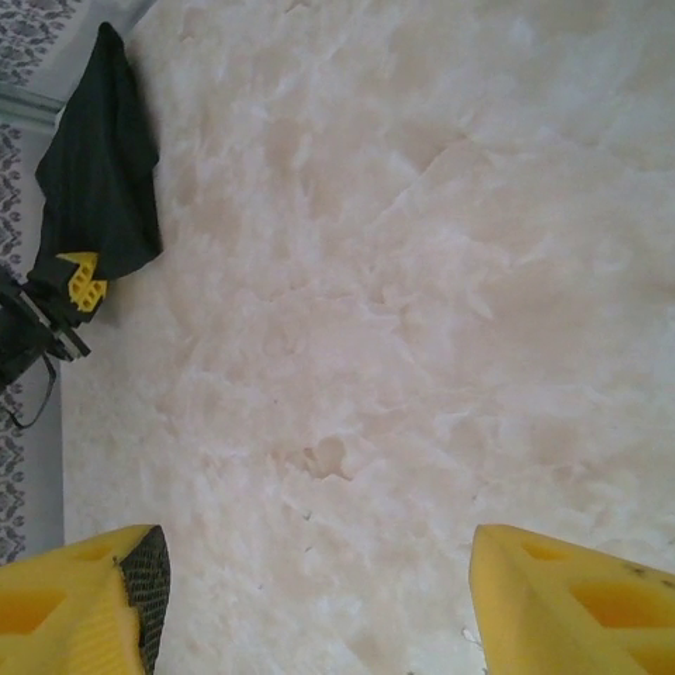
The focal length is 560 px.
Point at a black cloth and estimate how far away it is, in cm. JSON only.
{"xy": [94, 172], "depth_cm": 54.0}
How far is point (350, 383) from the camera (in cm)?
33.9
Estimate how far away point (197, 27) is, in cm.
47.7
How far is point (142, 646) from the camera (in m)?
0.08
